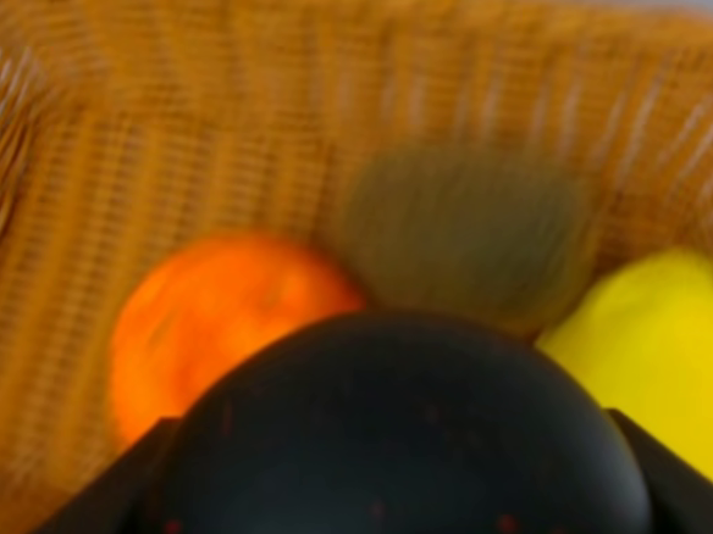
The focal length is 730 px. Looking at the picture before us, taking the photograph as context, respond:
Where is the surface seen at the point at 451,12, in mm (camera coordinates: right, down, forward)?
(29, -79, 229)

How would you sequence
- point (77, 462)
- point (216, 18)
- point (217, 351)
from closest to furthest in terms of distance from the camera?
point (77, 462)
point (217, 351)
point (216, 18)

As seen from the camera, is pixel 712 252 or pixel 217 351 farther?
pixel 712 252

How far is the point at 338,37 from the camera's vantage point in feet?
0.79

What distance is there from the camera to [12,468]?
258mm

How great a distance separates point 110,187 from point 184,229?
34 millimetres

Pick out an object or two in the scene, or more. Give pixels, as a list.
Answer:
- blurred brown kiwi (464, 231)
- dark round mangosteen (397, 438)

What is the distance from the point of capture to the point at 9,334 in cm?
26.8

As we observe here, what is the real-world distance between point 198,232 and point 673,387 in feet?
0.56

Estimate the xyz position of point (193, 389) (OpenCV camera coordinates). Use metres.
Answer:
(-0.044, 0.033, 0.199)

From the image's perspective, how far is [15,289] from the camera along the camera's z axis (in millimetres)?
271

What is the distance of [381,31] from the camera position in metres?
0.24

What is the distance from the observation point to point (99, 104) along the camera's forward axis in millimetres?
284

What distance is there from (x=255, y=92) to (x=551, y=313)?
132 mm

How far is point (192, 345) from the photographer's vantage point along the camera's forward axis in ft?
0.66

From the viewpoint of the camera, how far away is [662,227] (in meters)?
0.27

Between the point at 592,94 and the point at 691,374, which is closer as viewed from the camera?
the point at 691,374
